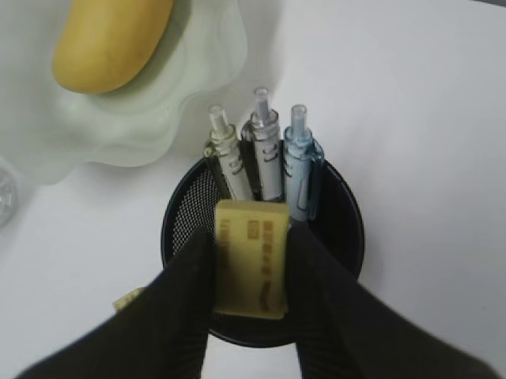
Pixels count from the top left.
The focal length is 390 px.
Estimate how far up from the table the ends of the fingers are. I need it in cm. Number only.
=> 12.1
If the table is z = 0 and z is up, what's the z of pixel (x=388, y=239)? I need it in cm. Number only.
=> 0.0
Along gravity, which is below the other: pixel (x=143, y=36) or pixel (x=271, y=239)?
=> pixel (x=143, y=36)
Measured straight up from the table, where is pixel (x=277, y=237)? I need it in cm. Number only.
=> 13.8
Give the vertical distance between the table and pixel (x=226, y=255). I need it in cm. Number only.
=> 13.7
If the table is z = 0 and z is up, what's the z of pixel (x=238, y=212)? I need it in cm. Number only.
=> 14.0
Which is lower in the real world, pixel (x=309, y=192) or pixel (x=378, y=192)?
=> pixel (x=378, y=192)
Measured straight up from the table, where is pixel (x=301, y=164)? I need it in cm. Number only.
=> 10.8
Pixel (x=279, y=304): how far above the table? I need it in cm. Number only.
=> 13.2
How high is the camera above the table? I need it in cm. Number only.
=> 24.2
